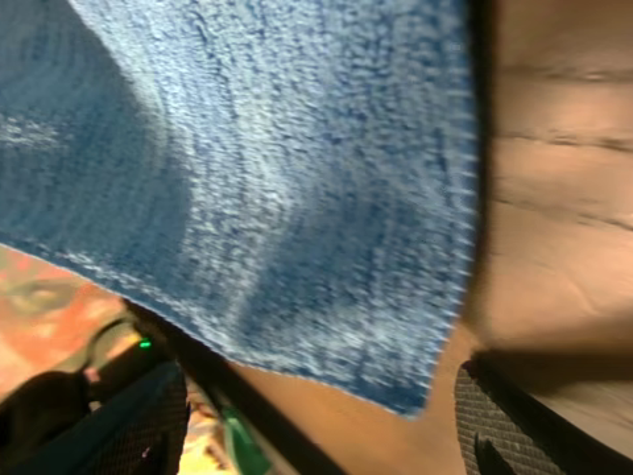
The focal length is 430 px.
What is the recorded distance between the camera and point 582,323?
64 millimetres

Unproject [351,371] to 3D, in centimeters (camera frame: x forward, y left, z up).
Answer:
(9.5, -0.8, -3.0)

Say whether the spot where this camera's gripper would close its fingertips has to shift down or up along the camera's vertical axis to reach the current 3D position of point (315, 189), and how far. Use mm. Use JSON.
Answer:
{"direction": "up", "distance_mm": 45}

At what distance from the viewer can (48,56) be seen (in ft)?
0.533

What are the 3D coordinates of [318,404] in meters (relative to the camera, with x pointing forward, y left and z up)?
(0.208, -0.001, -0.081)

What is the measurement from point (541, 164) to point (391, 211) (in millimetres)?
29

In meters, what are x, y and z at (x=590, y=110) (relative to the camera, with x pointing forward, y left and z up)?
(0.047, -0.031, 0.014)

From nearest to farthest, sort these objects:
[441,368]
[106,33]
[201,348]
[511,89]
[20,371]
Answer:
1. [511,89]
2. [441,368]
3. [106,33]
4. [201,348]
5. [20,371]

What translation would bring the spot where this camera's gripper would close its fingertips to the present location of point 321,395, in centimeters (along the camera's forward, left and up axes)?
(10.0, -0.2, -3.7)

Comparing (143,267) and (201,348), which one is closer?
(143,267)

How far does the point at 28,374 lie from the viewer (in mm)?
1141

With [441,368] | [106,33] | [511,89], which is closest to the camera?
[511,89]

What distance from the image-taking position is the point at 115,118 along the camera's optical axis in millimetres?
153

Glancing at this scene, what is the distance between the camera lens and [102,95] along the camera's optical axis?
0.506ft

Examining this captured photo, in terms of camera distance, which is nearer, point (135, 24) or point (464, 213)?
point (464, 213)

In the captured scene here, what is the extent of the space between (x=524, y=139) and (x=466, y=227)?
0.061ft

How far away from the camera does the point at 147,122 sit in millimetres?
147

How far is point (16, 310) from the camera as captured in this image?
3.539 ft

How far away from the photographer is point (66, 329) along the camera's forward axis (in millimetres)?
1165

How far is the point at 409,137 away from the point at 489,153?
12mm

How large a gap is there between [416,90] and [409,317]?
4.4 cm

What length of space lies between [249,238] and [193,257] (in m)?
0.026

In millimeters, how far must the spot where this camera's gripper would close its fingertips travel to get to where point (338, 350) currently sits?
10

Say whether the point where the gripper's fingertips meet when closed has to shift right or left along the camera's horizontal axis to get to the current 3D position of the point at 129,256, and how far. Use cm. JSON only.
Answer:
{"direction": "left", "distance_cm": 6.3}

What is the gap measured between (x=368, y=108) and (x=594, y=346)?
5.1 centimetres

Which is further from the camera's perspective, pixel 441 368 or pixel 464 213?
pixel 441 368

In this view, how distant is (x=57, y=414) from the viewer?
35.8 centimetres
